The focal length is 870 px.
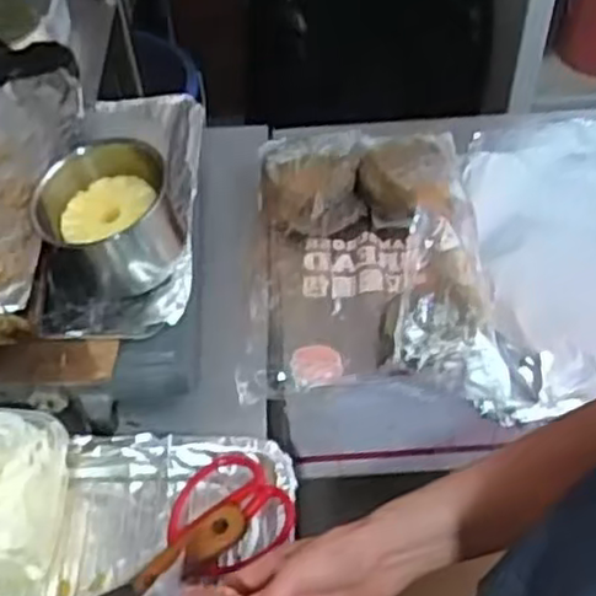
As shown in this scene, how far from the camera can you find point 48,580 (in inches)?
27.09

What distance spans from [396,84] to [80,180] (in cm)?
87.2

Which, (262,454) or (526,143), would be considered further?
(526,143)

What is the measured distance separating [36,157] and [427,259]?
352 millimetres

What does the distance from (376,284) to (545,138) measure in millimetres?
250

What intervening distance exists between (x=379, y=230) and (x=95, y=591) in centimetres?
43.1

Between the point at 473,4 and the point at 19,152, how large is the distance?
35.14 inches

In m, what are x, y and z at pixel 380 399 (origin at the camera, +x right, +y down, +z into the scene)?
(0.075, 0.093, 0.786)

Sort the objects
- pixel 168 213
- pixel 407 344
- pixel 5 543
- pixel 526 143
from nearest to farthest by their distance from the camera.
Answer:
pixel 5 543
pixel 407 344
pixel 168 213
pixel 526 143

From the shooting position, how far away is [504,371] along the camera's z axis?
716 millimetres

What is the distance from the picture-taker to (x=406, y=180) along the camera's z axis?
2.740 ft

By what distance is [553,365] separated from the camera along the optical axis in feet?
2.42

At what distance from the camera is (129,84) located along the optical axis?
4.081 ft

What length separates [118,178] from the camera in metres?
0.74

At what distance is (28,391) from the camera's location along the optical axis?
2.388 feet

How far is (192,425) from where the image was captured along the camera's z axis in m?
0.76

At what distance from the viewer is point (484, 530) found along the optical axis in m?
0.54

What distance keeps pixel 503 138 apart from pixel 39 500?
577 mm

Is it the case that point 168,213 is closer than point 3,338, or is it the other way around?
point 3,338

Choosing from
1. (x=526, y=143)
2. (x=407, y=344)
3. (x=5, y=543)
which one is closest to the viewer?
(x=5, y=543)

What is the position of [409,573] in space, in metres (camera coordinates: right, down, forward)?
(0.072, 0.178, 0.548)

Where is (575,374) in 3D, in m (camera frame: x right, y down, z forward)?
(0.238, 0.065, 0.737)
